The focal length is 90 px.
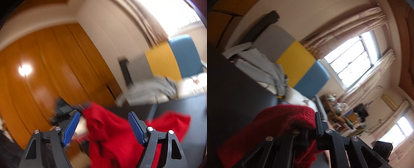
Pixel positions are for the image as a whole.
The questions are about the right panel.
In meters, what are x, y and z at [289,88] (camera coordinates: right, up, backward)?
(-0.245, -0.048, -0.992)

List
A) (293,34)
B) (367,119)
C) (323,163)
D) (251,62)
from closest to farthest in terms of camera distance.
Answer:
1. (323,163)
2. (251,62)
3. (293,34)
4. (367,119)

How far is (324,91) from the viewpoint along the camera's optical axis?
170.5 cm

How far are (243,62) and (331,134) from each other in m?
0.740

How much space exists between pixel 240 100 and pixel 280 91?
551 millimetres

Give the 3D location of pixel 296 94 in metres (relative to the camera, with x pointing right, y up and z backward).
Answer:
(-0.162, -0.117, -0.953)

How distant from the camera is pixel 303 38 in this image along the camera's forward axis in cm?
109.2

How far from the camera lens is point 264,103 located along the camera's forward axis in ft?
1.293

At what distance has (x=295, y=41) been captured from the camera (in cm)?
92.4

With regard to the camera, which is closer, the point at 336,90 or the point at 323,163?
the point at 323,163

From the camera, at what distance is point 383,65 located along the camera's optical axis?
4.989 ft

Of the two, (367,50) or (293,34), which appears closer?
(293,34)

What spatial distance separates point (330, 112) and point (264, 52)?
1.366 m

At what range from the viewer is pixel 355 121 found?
2045mm

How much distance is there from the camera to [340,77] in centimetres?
174.1

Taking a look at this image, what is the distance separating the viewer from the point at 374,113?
246.1cm

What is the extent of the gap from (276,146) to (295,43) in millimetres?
1035
